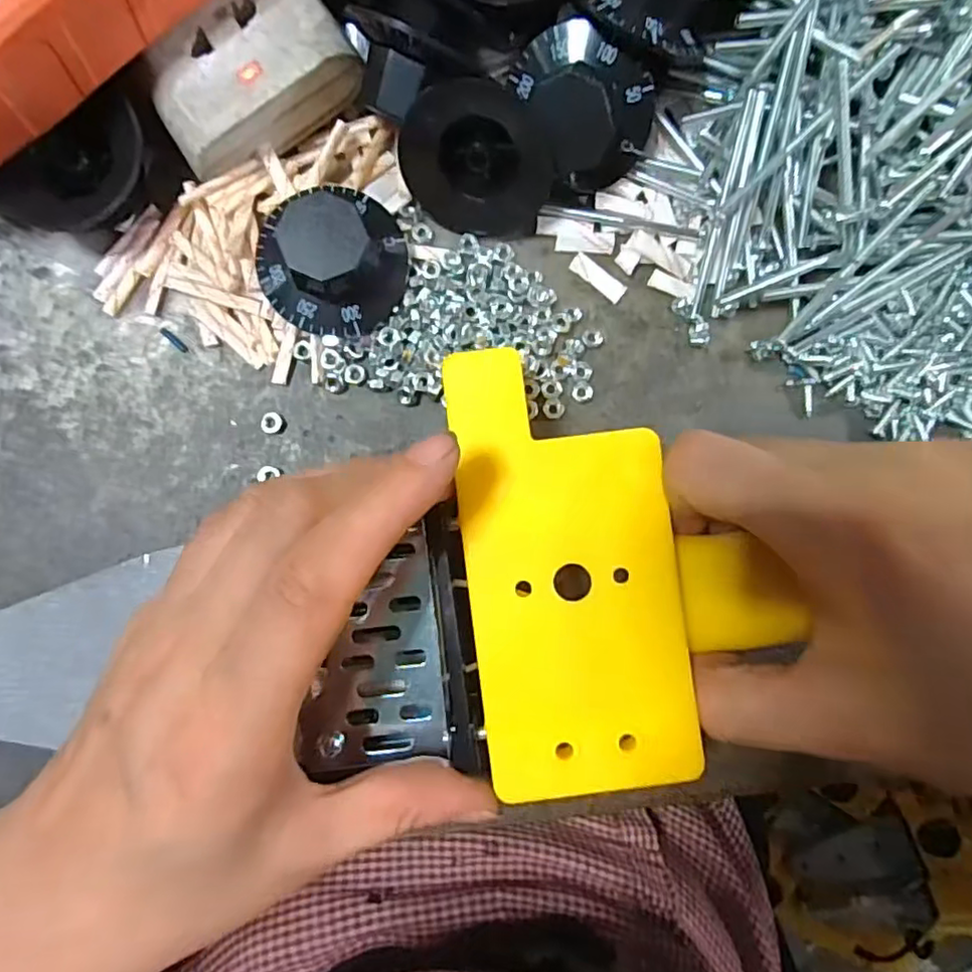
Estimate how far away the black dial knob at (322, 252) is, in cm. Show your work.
Edge pixels: (255, 261), (409, 261)
Actual span ≈ 4.9 cm
Apparent span = 409 − 255 = 154 px
Focal length ≈ 620 px
Depth = focal length × actual span / apparent span = 620 × 4.9 / 154 = 19.7 cm
